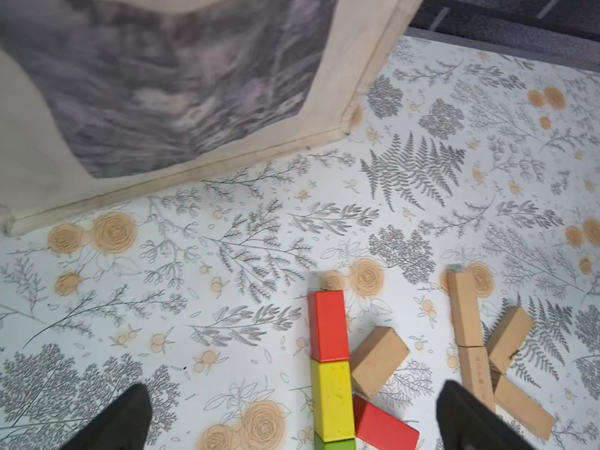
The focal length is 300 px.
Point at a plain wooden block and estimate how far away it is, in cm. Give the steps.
Position in the image: (377, 357)
Endpoints: (353, 386), (397, 335)
Span in the image = √((397 - 353)² + (386 - 335)²) = 67 px
Physical span ≈ 6.3 cm
Depth = focal length · physical span / span in the image = 300 · 6.3 / 67 = 28.2 cm
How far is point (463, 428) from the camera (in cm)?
7.6
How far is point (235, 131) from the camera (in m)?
0.218
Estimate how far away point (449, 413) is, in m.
0.083
